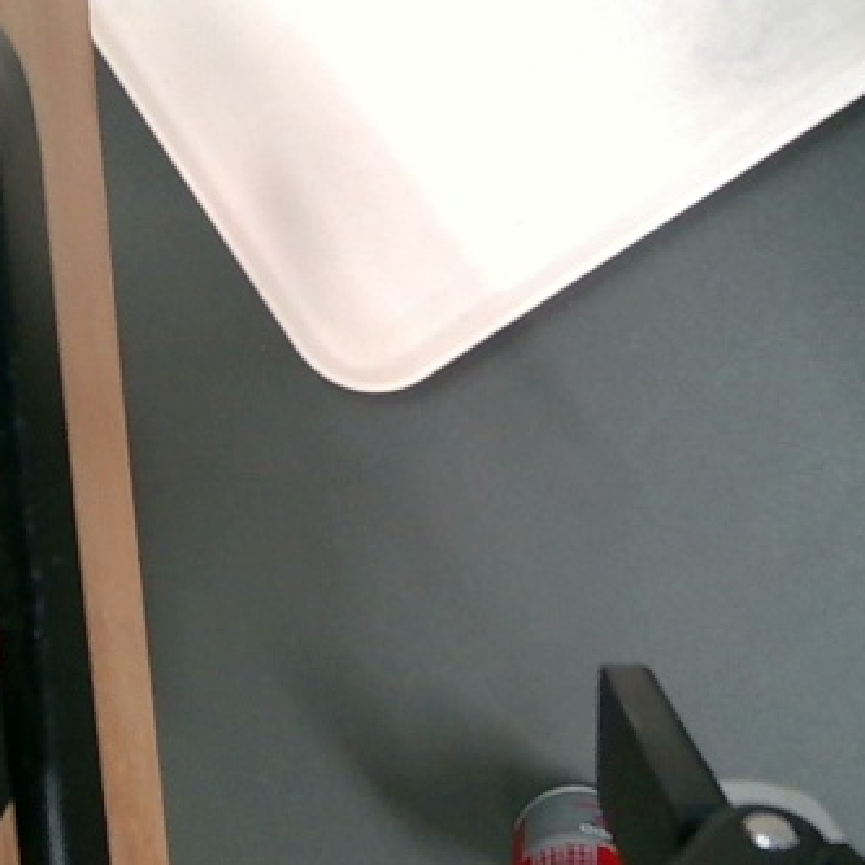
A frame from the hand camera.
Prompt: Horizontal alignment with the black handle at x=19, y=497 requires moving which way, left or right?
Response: left

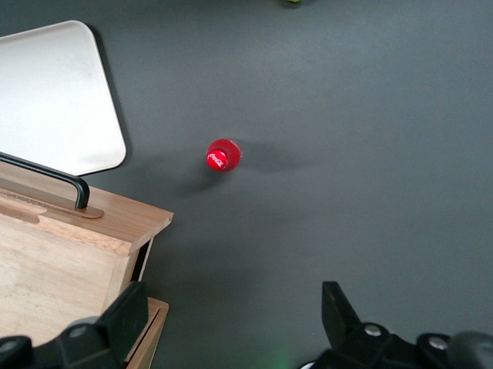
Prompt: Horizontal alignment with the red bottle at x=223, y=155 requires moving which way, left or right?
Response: left

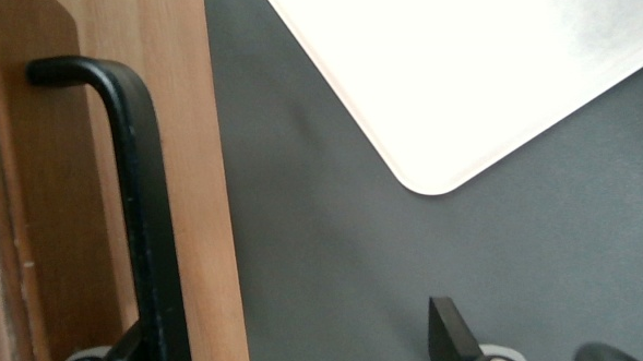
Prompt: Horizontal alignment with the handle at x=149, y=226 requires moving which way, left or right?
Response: left

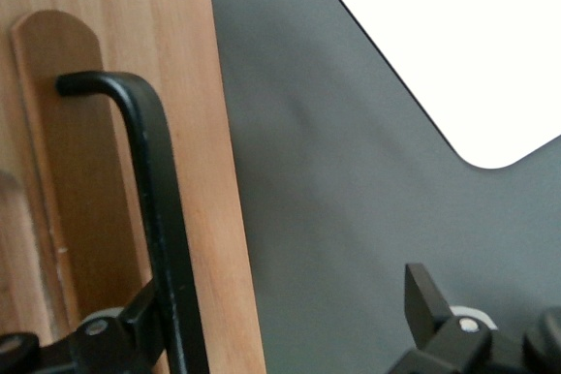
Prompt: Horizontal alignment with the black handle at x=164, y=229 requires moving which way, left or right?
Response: left

